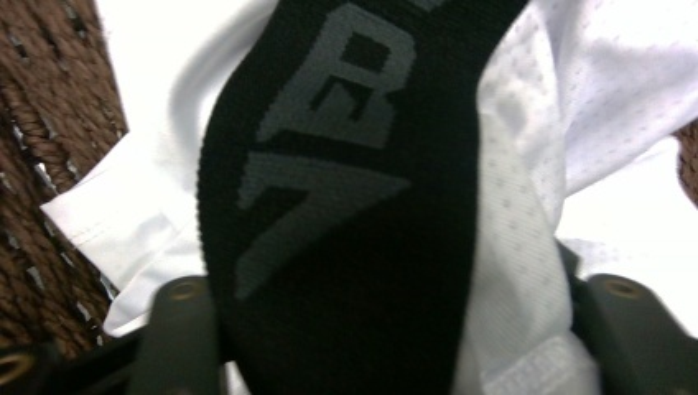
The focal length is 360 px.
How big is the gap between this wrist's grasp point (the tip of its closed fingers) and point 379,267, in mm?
45

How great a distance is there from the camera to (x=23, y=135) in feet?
0.334

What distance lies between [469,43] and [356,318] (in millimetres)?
64

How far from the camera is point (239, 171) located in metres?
0.072

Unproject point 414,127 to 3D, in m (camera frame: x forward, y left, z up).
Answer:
(0.076, -0.014, 0.015)

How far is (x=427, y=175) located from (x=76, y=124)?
10.3 centimetres

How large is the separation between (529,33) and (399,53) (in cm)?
3.2

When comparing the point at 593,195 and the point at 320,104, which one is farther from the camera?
the point at 593,195

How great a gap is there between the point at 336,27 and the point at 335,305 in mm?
57

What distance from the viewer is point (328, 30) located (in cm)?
7.5

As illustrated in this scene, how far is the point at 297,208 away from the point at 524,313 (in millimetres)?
49

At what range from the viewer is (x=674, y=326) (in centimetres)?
6.3

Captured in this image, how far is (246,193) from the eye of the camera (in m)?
0.072

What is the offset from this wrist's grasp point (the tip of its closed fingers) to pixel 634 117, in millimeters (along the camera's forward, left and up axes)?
(1, -83, 33)

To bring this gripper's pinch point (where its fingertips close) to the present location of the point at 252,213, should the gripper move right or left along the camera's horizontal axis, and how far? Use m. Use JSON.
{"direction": "left", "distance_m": 0.029}

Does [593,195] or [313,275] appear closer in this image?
[313,275]

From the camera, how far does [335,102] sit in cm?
7.4

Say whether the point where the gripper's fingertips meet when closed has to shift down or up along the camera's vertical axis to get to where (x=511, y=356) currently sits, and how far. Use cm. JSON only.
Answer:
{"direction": "down", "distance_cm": 2.3}

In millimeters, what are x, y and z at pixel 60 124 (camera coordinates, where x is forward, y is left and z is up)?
(104, 85, 22)

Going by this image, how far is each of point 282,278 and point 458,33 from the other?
0.213 ft

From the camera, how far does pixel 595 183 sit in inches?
3.86

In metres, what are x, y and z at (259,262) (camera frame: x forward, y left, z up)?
(0.070, 0.017, -0.013)

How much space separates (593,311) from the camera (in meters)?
0.070

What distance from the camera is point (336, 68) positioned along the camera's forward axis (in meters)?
0.075

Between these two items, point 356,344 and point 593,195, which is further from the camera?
point 593,195
